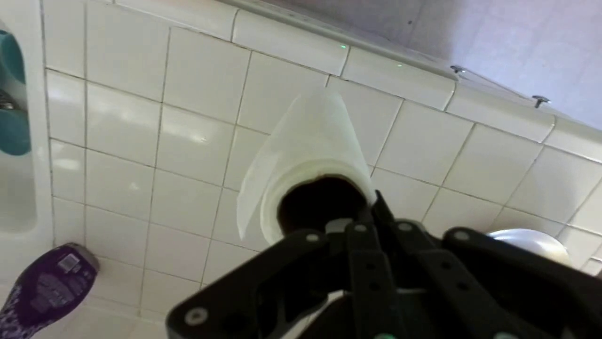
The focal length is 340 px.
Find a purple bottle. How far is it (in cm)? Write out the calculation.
Pixel: (54, 287)
Opposite edges: (24, 269), (63, 316)
Span in pixels = √((63 − 24)² + (316 − 269)²) = 61 px
Actual span ≈ 9.9 cm
Depth = focal length × actual span / span in pixels = 340 × 9.9 / 61 = 55.2 cm
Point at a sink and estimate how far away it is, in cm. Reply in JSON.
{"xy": [43, 197], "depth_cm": 60.5}
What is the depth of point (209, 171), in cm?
56.1
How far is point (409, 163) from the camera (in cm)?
53.1
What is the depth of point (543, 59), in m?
1.335
